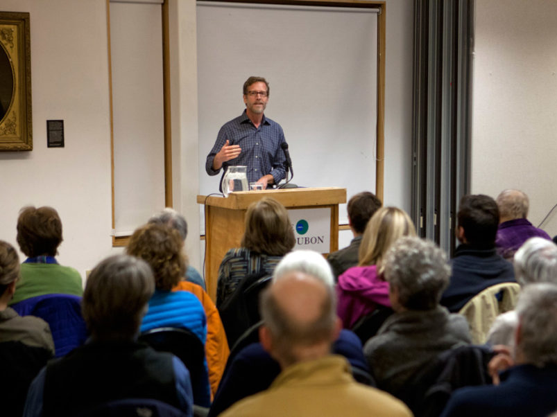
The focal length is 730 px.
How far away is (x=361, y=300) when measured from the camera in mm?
2761

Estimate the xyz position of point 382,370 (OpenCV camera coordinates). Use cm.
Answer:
(30, 47, 210)

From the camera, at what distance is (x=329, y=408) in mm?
1458

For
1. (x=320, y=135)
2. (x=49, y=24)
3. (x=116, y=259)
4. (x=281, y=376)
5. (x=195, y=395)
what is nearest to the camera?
(x=281, y=376)

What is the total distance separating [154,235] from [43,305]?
0.51 meters

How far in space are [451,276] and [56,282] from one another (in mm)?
1594

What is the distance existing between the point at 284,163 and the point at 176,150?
3.01 ft

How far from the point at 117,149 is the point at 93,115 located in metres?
0.36

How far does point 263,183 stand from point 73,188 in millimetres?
1695

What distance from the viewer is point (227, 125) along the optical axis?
19.3 ft

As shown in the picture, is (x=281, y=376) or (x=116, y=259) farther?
(x=116, y=259)

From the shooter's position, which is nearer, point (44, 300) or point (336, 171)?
point (44, 300)

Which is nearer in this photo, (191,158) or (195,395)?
(195,395)

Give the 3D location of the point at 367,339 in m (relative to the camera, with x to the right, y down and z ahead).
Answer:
(0.33, 0.48, 2.68)

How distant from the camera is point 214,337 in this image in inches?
117

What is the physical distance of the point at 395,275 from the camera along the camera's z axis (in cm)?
218

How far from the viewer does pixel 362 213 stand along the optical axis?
364 cm

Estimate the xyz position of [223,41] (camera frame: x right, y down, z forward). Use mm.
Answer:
(-490, -1478, 6426)

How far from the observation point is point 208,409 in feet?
8.64

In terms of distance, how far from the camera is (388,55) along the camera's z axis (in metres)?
7.00

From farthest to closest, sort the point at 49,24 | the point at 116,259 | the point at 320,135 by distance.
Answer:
the point at 320,135, the point at 49,24, the point at 116,259

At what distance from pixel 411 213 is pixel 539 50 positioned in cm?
188

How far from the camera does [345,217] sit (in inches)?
275
